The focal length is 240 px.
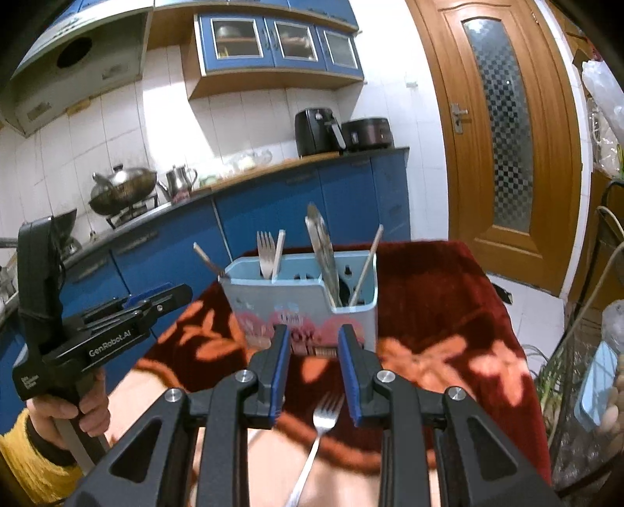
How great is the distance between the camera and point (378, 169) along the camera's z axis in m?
1.199

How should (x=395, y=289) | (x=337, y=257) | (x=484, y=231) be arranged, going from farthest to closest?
(x=484, y=231) → (x=395, y=289) → (x=337, y=257)

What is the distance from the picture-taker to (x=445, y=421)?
5.9 cm

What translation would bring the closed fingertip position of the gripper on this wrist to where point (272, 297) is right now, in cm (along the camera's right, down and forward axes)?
(-4.6, -0.7, 13.0)

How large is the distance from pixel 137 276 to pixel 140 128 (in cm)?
80.0

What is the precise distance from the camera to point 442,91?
3.011 ft

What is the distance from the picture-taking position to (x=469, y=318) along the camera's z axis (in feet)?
0.894

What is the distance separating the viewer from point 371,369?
3.37 inches

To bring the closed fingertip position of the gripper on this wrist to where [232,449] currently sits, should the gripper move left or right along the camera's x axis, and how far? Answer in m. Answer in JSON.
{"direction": "left", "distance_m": 0.021}

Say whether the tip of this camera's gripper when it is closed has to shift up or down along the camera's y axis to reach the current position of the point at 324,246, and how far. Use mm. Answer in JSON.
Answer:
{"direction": "up", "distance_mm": 65}

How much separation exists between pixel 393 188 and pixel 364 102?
0.682 m

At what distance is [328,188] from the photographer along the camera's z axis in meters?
1.013

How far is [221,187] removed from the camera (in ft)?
2.274

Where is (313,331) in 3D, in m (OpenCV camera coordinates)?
(0.001, 0.069, 0.268)

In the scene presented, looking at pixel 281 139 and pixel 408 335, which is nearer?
pixel 408 335

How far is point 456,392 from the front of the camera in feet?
0.213

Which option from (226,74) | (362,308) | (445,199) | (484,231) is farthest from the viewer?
(445,199)

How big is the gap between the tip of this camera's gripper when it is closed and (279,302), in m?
0.136

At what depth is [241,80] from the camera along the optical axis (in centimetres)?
87.4

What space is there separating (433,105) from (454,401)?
1539mm

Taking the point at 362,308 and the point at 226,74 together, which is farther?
the point at 226,74

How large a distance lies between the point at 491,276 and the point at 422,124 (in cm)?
103.0

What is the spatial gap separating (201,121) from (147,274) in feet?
2.895

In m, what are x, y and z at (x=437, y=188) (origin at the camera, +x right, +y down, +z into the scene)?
(0.783, -0.513, 1.297)

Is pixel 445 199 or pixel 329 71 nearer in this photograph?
pixel 329 71

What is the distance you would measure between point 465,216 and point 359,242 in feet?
2.324

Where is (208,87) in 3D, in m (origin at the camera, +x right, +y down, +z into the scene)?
(-0.508, -0.888, 0.824)
